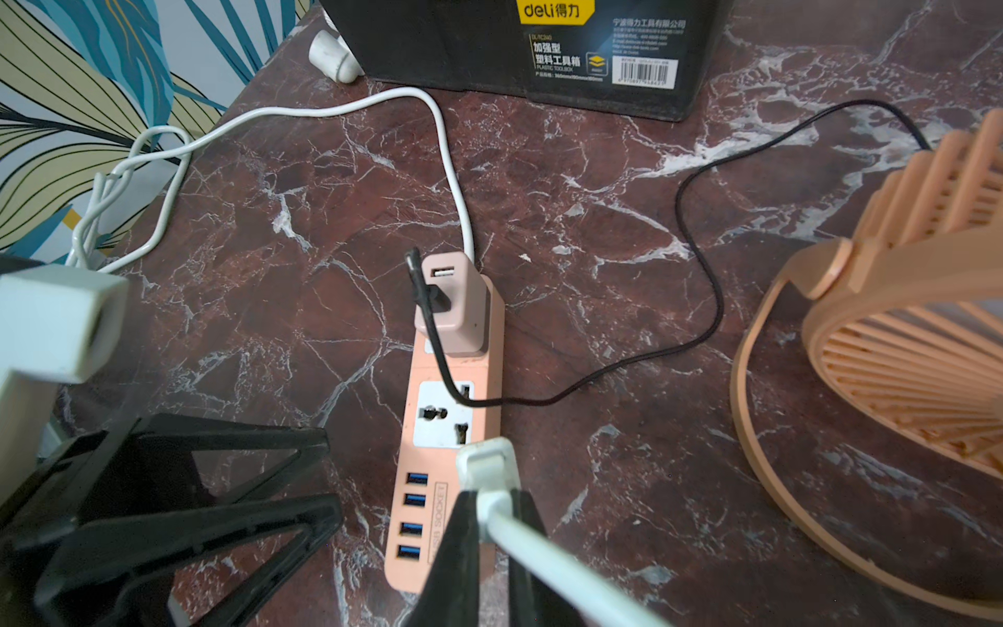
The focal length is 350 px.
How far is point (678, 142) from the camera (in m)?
0.255
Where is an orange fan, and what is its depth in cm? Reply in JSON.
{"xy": [904, 323], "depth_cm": 10.6}
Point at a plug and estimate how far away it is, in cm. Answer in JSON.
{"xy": [447, 268], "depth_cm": 17.8}
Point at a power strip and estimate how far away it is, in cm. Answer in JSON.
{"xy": [444, 425], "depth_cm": 19.4}
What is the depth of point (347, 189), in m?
0.336
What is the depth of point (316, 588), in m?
0.211
